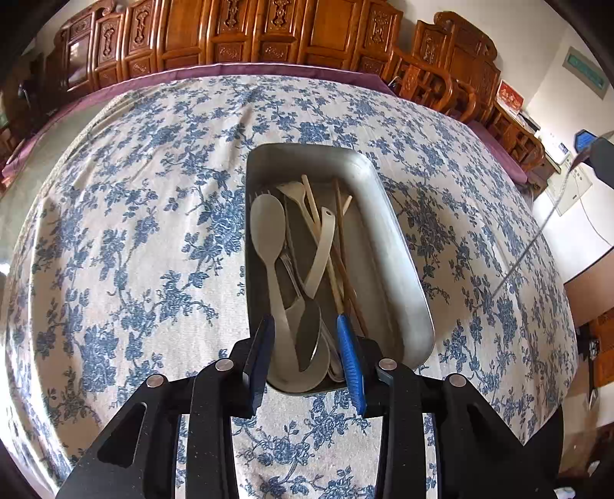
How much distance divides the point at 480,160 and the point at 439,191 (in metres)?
0.303

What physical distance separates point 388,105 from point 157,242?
0.549 metres

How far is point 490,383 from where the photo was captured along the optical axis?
7.01 inches

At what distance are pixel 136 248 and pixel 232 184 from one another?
0.123 metres

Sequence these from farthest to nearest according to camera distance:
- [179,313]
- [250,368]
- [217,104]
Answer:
1. [217,104]
2. [179,313]
3. [250,368]

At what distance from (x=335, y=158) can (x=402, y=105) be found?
44.1 centimetres

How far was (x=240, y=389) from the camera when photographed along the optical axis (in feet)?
0.229

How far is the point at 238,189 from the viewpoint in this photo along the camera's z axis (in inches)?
9.40

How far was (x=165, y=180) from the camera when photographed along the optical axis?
0.228 m

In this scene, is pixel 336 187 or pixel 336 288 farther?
pixel 336 187

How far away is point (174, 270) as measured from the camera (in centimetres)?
18.4

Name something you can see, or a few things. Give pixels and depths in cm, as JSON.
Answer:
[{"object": "rectangular steel tray", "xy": [398, 245], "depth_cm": 17.9}, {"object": "wooden chopsticks", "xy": [341, 237], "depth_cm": 22.4}]

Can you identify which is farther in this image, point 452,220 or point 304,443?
point 452,220

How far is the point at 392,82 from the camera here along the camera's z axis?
81.5cm

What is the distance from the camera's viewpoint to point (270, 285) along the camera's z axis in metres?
0.175

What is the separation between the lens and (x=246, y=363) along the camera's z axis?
7.9 centimetres

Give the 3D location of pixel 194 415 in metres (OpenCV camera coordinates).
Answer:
(-0.032, 0.044, 0.051)

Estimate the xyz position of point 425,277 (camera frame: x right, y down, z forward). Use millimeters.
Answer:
(126, 17, 227)
